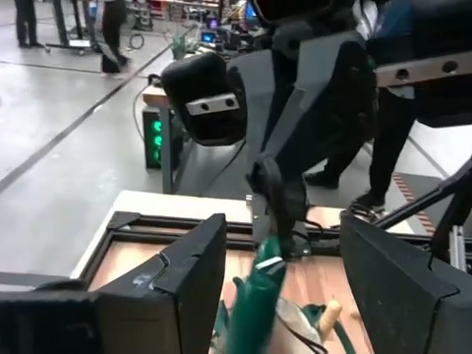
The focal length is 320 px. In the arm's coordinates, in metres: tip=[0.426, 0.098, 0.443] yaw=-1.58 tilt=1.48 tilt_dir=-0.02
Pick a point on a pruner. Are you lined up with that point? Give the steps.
Pruner: pixel (263, 280)
Going straight down, the gripper lands at: (279, 275)
Error right in the image ≈ -0.006 m
Error up in the image ≈ -0.002 m
Image right, in the arm's axes = (cos(yaw), sin(yaw)) = (cos(-1.58), sin(-1.58)) = (-0.009, -1.000)
Image up, in the arm's axes = (-sin(yaw), cos(yaw)) = (1.000, -0.009)
Move = error right × image right + error up × image up = -0.006 × (-0.009, -1.000) + (-0.002) × (1.000, -0.009) = (-0.002, 0.006) m
New position = tip + move = (0.426, 0.098) + (-0.002, 0.006) = (0.424, 0.104) m
Distance to move = √((-0.002)² + 0.006²) = 0.006 m
Lined up (within 0.02 m)? 0.006 < 0.02, so yes
